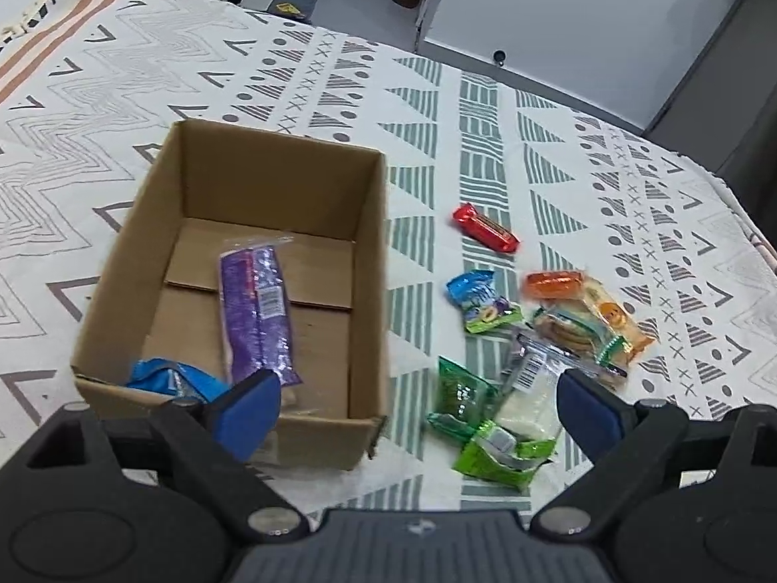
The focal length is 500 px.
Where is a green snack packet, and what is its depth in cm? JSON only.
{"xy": [467, 400], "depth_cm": 31.9}
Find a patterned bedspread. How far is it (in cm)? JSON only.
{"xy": [16, 174], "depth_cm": 33.3}
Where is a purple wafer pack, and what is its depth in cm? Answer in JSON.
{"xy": [249, 273], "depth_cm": 31.0}
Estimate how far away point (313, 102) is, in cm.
52.6
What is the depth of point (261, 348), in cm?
28.2
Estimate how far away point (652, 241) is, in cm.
56.1
